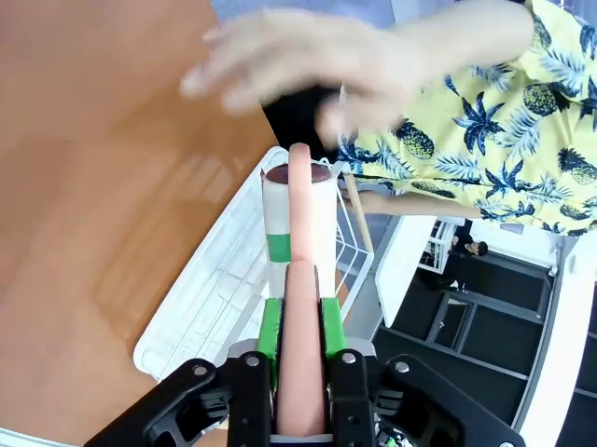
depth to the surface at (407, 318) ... 495.2 centimetres
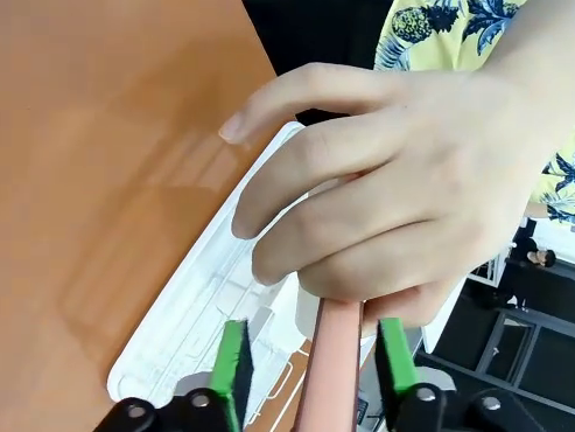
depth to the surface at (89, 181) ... 35.8 centimetres
